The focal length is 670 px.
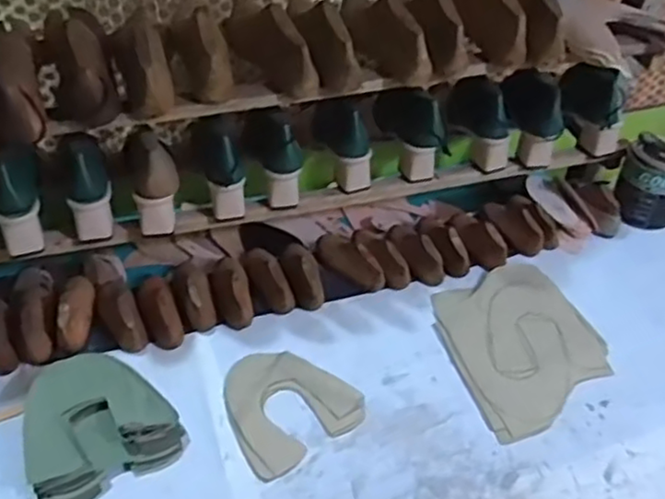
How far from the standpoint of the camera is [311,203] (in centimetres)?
103.5

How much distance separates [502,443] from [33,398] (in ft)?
1.924

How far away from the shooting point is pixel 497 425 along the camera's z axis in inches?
33.99

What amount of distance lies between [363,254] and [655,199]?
0.520 m

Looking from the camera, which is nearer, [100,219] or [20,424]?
[20,424]

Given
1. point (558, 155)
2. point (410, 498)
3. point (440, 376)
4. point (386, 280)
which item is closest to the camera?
point (410, 498)

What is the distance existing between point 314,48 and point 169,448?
21.60 inches

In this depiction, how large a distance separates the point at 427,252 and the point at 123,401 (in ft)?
1.618

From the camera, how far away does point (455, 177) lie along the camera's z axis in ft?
3.621

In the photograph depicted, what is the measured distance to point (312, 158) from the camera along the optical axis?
140.0 centimetres

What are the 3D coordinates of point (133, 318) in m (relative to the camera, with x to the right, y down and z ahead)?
(-0.273, 0.094, 0.914)

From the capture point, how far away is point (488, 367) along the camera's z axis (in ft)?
3.032

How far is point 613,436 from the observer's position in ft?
2.806

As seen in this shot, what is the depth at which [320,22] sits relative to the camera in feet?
2.887

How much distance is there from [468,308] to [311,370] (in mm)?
262

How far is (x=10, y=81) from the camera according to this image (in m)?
0.760

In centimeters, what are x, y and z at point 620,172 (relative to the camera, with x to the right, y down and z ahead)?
(49.6, -13.2, 114.9)

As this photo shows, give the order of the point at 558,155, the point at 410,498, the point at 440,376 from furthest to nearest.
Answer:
the point at 558,155, the point at 440,376, the point at 410,498

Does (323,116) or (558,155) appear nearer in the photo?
(323,116)

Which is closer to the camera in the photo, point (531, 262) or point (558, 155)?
point (531, 262)

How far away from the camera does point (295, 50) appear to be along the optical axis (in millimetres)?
840

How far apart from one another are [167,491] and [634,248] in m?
0.826

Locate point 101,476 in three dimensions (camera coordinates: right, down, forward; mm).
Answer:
(-269, 265, 779)
